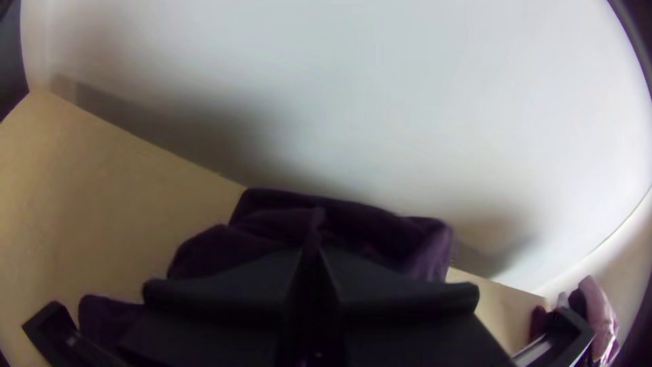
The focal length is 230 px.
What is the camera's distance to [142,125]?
1.116 feet

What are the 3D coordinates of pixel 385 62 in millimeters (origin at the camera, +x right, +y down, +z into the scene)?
(79, -131, 210)

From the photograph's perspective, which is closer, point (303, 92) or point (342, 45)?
point (342, 45)

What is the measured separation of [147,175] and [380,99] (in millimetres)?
259

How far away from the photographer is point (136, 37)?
0.217 m

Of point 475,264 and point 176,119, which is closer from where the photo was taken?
point 176,119

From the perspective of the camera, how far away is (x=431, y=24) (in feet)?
0.542

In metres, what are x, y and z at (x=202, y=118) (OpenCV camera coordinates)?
(-0.158, -0.102, 0.309)

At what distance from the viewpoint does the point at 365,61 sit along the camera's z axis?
21.5cm

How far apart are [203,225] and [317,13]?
22.7 centimetres

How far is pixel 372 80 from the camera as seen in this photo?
0.750ft

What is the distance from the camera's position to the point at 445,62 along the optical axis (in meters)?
0.190

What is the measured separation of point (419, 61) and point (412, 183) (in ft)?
0.584

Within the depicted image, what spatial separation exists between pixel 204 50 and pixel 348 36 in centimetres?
17.3

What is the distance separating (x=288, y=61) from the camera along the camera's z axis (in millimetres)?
231

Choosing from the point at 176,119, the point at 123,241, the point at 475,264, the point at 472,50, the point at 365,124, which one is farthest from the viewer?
the point at 475,264

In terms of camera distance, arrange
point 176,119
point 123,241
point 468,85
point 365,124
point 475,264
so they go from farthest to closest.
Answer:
1. point 475,264
2. point 176,119
3. point 365,124
4. point 468,85
5. point 123,241

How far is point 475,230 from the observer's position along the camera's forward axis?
0.367m

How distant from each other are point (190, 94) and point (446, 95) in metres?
0.329

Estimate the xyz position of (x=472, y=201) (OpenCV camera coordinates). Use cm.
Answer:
(26.8, 2.2, 31.9)

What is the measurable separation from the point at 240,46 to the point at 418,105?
214mm

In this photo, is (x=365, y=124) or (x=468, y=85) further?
(x=365, y=124)

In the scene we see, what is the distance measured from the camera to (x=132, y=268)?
13.7cm
